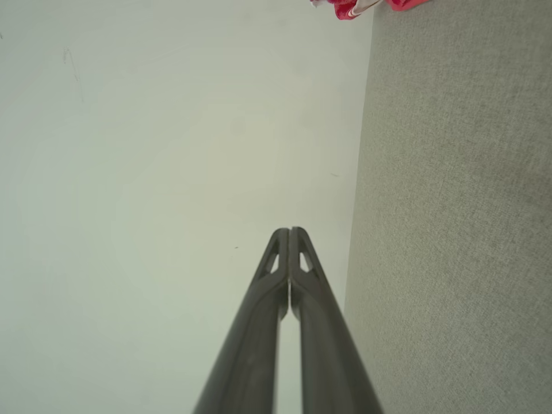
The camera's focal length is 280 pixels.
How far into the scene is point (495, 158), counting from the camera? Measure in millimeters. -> 152 millimeters
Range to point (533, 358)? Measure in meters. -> 0.121 meters
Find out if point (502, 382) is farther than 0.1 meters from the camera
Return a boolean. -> true
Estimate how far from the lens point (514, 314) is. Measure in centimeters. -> 13.3 centimeters
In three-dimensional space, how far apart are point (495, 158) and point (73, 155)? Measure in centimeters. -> 68.0 centimeters
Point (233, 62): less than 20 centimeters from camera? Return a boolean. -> false
